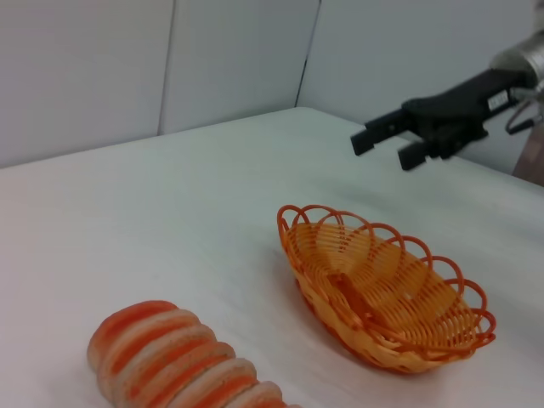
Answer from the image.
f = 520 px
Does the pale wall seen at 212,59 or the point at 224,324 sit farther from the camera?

pale wall seen at 212,59

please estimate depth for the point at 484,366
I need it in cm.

36.5

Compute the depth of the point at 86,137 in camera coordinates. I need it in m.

0.530

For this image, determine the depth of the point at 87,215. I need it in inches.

16.9

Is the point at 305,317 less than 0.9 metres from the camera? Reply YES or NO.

YES

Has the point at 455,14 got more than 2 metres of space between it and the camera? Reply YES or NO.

NO

